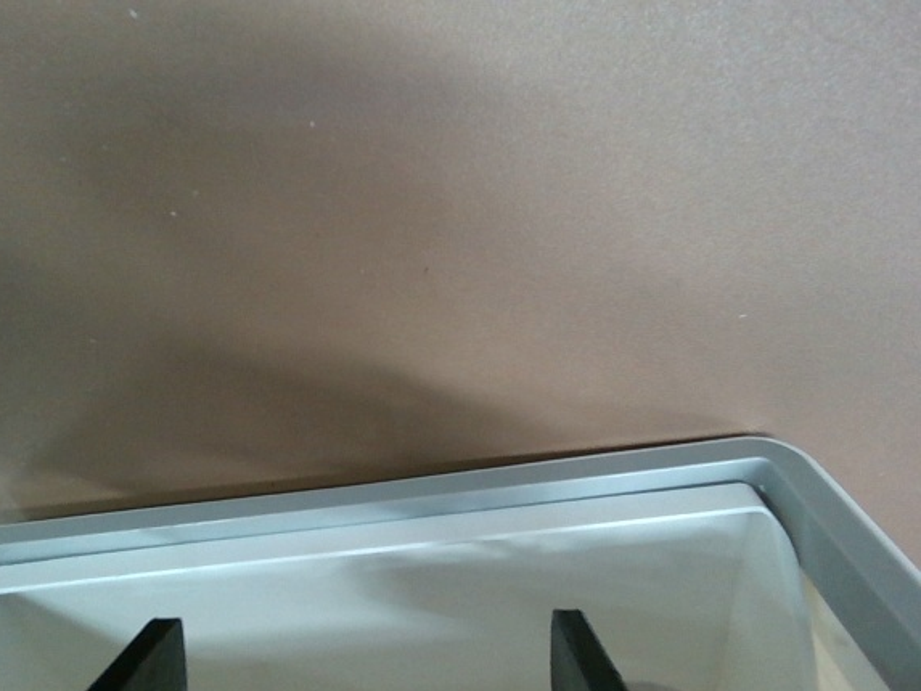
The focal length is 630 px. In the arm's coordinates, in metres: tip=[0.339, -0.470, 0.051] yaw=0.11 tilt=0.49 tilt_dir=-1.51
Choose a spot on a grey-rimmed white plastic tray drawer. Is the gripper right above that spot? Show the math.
Grey-rimmed white plastic tray drawer: at (375, 523)
Where the gripper would land: (382, 507)
Error right in the picture: about -0.003 m
Error up in the picture: about -0.006 m
Picture right, in the arm's axes = (cos(yaw), sin(yaw)) = (cos(0.11), sin(0.11)) = (0.994, 0.110)
Picture up, in the arm's axes = (-sin(yaw), cos(yaw)) = (-0.110, 0.994)
Move = error right * picture right + error up * picture up = -0.003 * (0.994, 0.110) + (-0.006) * (-0.110, 0.994) = (-0.002, -0.006) m
Goal = tip + move = (0.339, -0.470) + (-0.002, -0.006) = (0.337, -0.476) m
Distance to move = sqrt((-0.002)^2 + (-0.006)^2) = 0.006 m
Lined up (within 0.02 m)? 0.006 < 0.02, so yes
